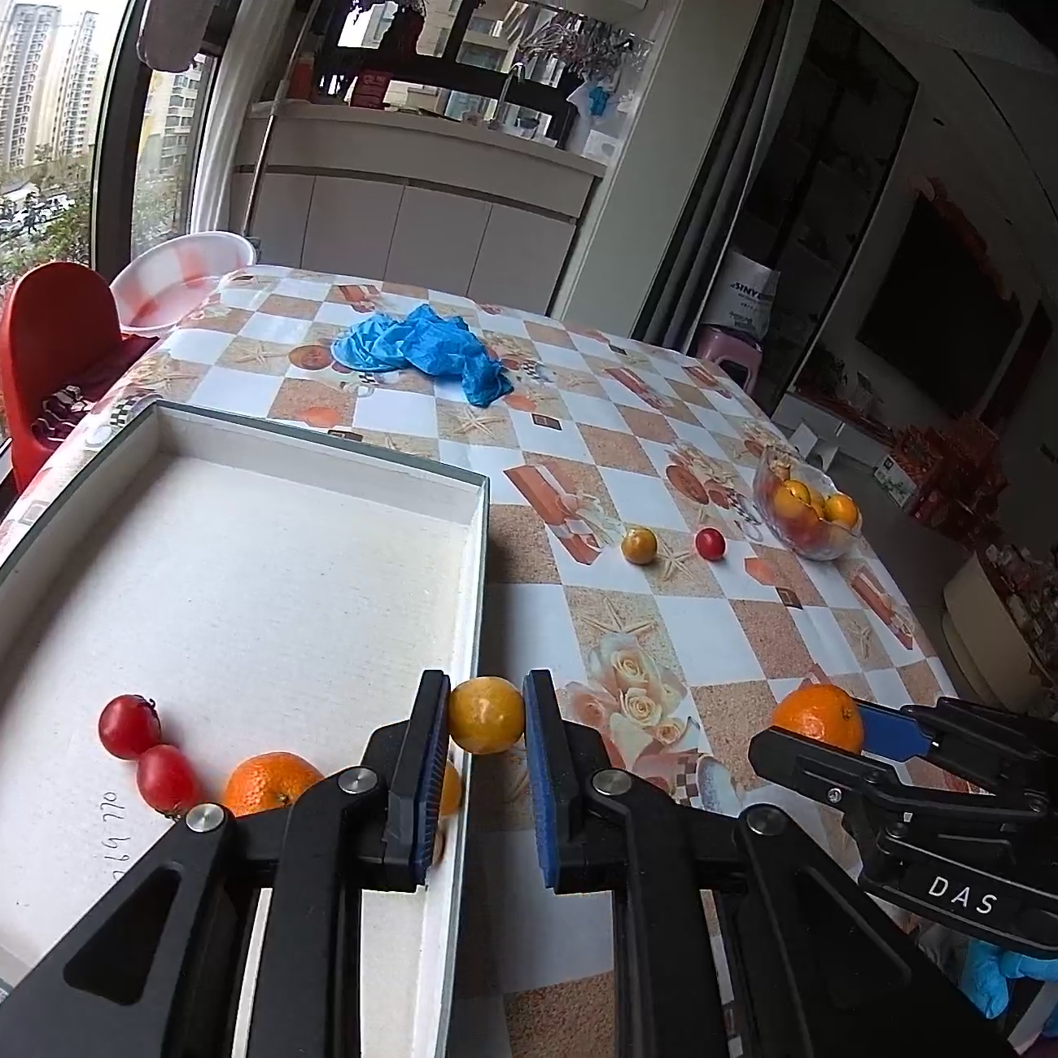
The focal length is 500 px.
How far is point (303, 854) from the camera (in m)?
0.061
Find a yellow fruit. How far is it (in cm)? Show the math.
Location: (484, 710)
Edges: (485, 676), (485, 754)
Apparent size = 754 − 676 = 78 px
Physical size ≈ 1.9 cm
Depth = focal length × physical size / apparent size = 500 × 1.9 / 78 = 12.2 cm
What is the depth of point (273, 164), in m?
1.094
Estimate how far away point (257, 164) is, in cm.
103.9
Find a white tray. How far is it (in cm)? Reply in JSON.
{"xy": [272, 582], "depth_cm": 22.5}
